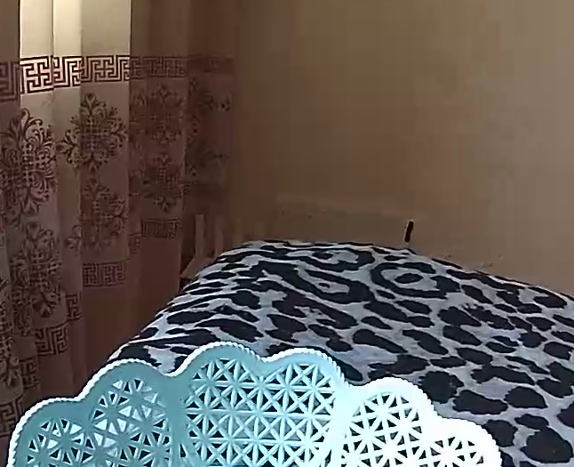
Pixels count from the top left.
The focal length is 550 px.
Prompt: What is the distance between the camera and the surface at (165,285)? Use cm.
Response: 132.5 centimetres

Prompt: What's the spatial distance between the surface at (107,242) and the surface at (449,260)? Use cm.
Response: 105.8 centimetres

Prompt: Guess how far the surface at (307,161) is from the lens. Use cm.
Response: 165.7 centimetres

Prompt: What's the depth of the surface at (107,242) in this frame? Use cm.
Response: 98.9 centimetres

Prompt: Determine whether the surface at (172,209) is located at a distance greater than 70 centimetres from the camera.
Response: yep

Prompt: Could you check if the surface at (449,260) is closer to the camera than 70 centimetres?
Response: nope

